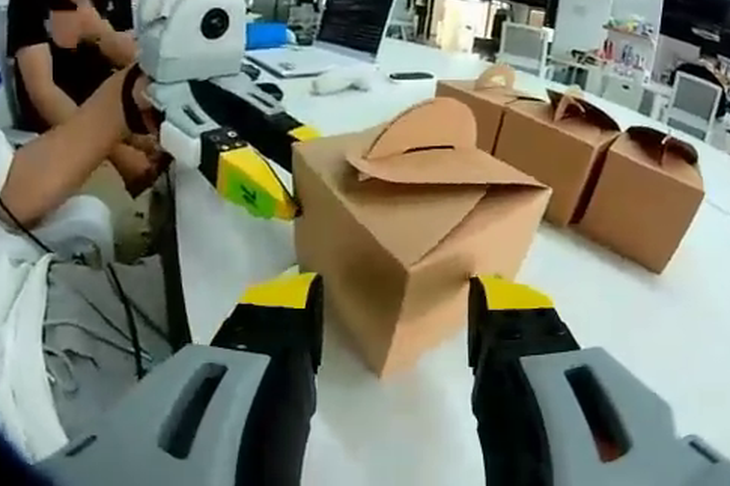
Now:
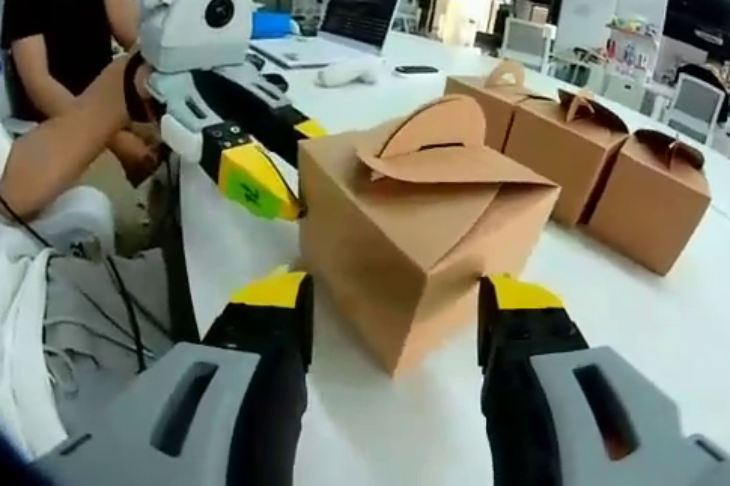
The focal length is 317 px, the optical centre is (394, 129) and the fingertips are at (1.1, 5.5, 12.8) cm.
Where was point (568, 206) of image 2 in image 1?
[559, 207]
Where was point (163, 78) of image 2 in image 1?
[161, 88]
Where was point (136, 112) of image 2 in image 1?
[134, 124]
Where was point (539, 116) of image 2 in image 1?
[527, 116]
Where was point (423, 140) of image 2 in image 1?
[411, 142]
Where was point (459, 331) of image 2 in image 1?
[458, 332]
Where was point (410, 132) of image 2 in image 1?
[396, 134]
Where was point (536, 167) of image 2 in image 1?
[525, 168]
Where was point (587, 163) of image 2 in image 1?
[577, 162]
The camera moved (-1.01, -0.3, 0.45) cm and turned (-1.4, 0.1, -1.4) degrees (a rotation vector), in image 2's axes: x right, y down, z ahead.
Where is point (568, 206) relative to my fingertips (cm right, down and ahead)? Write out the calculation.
Same point in image 1: (559, 207)
Lens distortion: too large to triangulate
Depth ≈ 24.0 cm
Right of the camera ≈ 15.1 cm
Down from the camera ≈ 6.7 cm
Offset = (right, down, depth) - fingertips = (15.1, 6.7, 24.0) - (1.1, 5.5, 12.8) = (14.0, 1.2, 11.2) cm
If I closed now, would that point be between the fingertips? no
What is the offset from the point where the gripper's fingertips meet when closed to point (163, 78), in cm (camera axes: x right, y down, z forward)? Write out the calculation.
Same point in image 1: (161, 88)
Lens distortion: too large to triangulate
Depth ≈ 15.9 cm
Right of the camera ≈ -14.6 cm
Down from the camera ≈ -3.2 cm
Offset = (right, down, depth) - fingertips = (-14.6, -3.2, 15.9) - (1.1, 5.5, 12.8) = (-15.7, -8.7, 3.1) cm
If I closed now, would that point be between the fingertips? no
